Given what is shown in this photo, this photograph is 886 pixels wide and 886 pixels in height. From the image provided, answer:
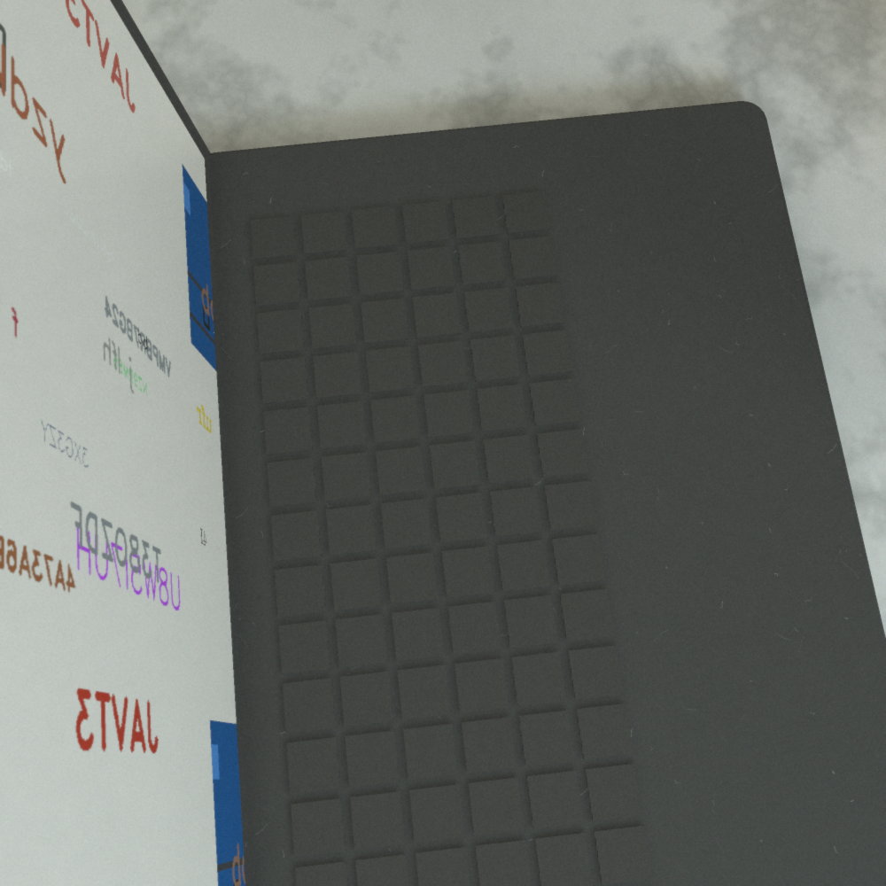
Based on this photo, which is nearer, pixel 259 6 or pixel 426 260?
pixel 426 260

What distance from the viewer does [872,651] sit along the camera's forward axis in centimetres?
36.9

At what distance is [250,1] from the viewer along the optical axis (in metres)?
0.459

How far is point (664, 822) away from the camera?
35.3cm

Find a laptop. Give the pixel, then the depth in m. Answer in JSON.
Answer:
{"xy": [415, 501], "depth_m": 0.383}

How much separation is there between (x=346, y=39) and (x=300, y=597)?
23.2 cm

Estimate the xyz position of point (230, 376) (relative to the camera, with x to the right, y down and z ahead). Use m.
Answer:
(-0.076, -0.024, 0.397)

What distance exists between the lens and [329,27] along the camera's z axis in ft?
1.493

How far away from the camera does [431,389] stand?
39.6 centimetres

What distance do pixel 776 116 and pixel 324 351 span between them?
0.675 ft

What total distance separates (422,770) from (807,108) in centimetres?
29.7

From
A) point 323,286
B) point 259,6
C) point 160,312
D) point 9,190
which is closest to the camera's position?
point 9,190

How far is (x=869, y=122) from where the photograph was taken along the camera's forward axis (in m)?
0.442

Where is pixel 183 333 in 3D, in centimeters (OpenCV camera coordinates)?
(-8.3, -3.5, 35.6)

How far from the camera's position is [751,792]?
0.355 meters

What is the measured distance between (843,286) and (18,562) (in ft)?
1.053

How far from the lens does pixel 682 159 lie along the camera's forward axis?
1.390ft

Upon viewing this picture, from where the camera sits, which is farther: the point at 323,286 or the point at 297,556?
the point at 323,286
